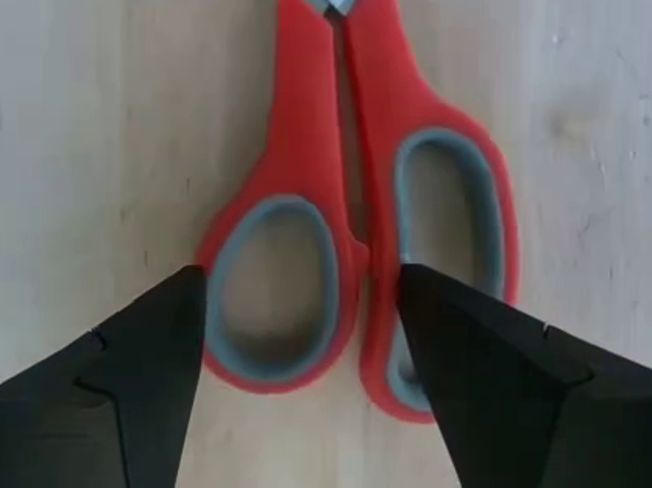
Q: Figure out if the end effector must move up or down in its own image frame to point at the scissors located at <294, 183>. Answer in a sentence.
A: Go up to aim at the scissors located at <294, 183>.
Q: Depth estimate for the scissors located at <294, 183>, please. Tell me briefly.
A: 9.9 cm.
